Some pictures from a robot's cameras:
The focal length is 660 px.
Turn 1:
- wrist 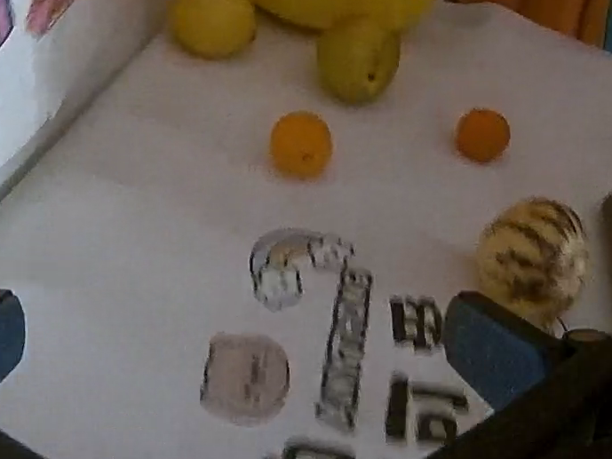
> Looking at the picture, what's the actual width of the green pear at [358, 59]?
~5.3 cm
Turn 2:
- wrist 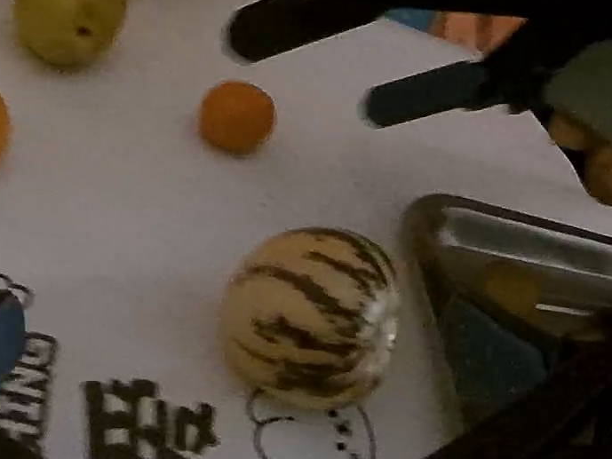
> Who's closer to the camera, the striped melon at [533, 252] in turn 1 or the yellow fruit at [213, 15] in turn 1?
the striped melon
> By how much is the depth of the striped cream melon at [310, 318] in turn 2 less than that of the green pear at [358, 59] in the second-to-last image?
23.9 cm
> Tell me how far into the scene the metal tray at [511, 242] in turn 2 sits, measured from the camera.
~29.5 cm
